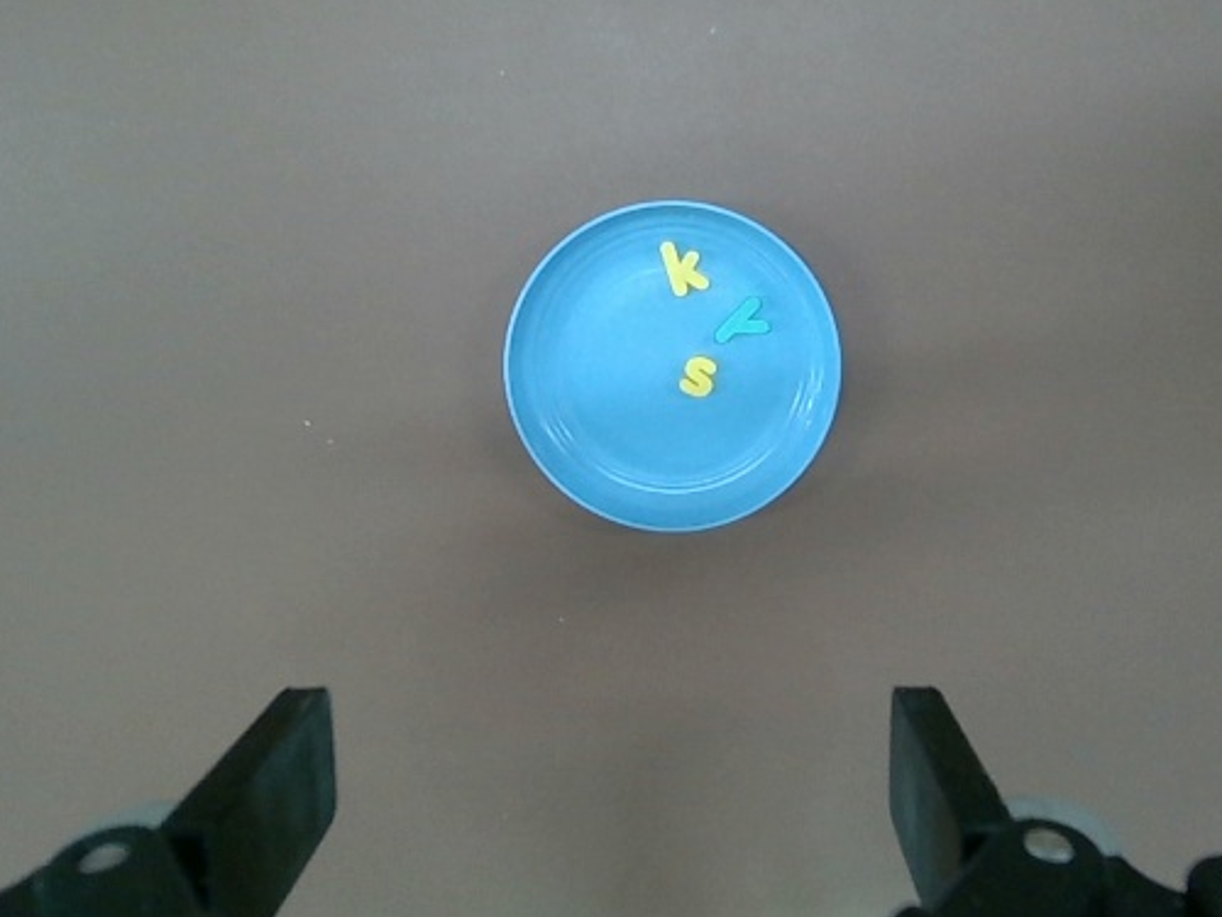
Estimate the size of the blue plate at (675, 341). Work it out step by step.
Actual span ≈ 19.6 cm
Opposite edges: (504, 365), (839, 365)
Span in pixels = 839 − 504 = 335 px
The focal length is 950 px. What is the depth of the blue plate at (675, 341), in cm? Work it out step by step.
Depth = focal length × actual span / span in pixels = 950 × 19.6 / 335 = 55.6 cm
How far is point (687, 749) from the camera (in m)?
0.620
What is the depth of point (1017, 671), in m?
0.611
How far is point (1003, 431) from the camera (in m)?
0.585
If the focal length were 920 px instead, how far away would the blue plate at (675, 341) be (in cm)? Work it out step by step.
Depth = focal length × actual span / span in pixels = 920 × 19.6 / 335 = 53.8 cm
